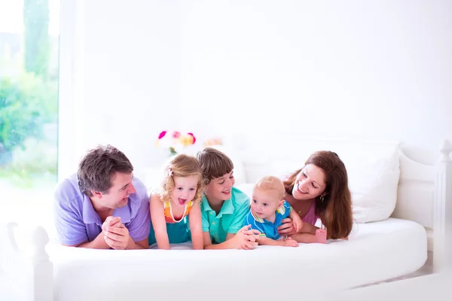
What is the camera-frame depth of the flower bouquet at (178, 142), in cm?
376.8
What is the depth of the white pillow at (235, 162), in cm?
332.2
